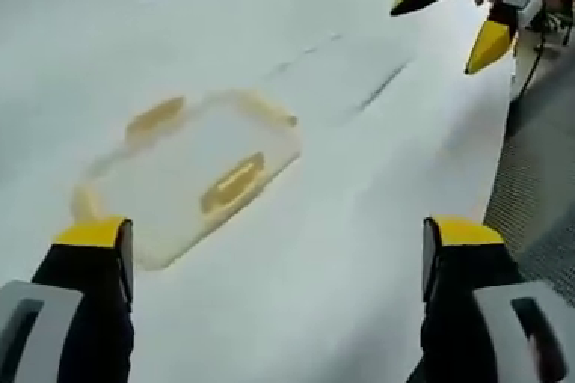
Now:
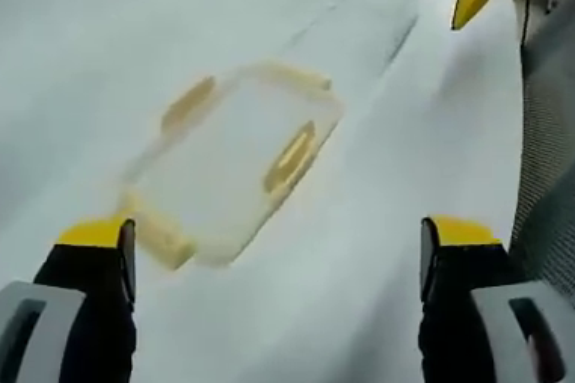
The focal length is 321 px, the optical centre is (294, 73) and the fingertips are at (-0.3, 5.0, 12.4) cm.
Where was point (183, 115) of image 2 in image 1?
[149, 126]
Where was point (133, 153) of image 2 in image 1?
[99, 154]
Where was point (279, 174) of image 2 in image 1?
[218, 197]
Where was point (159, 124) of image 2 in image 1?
[124, 131]
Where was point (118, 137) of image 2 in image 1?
[89, 138]
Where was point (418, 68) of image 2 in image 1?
[391, 116]
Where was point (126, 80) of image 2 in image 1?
[109, 86]
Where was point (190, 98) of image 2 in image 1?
[157, 113]
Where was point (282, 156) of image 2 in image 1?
[223, 181]
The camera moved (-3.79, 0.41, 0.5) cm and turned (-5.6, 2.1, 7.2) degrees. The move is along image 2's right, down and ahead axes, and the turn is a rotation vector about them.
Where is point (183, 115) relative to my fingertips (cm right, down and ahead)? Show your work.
Same point in image 1: (149, 126)
Lens distortion: too large to triangulate
Depth by eye ≈ 24.7 cm
Right of the camera ≈ -9.0 cm
Down from the camera ≈ 3.4 cm
From the fingertips = (right, down, depth) - fingertips = (-9.0, 3.4, 24.7) - (-0.3, 5.0, 12.4) = (-8.7, -1.6, 12.3) cm
Would the fingertips close on that exact spot? no
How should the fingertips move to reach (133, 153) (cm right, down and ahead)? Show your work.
Same point in image 1: (99, 154)
Lens distortion: too large to triangulate
Depth by eye ≈ 23.2 cm
Right of the camera ≈ -13.2 cm
Down from the camera ≈ 6.5 cm
From the fingertips = (right, down, depth) - fingertips = (-13.2, 6.5, 23.2) - (-0.3, 5.0, 12.4) = (-12.9, 1.5, 10.8) cm
Would the fingertips close on that exact spot? no
